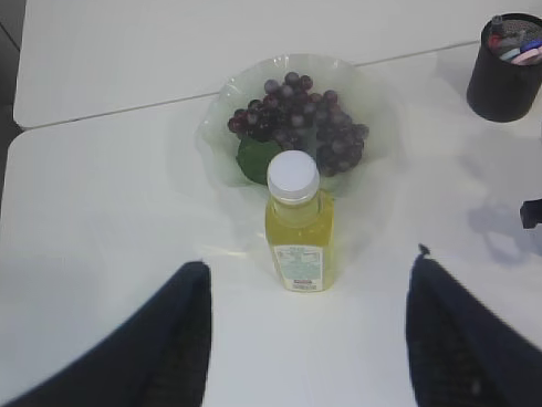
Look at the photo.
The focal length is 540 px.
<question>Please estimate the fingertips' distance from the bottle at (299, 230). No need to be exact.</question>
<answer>34cm.</answer>
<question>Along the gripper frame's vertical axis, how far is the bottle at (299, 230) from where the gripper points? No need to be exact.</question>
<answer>Down 15cm.</answer>
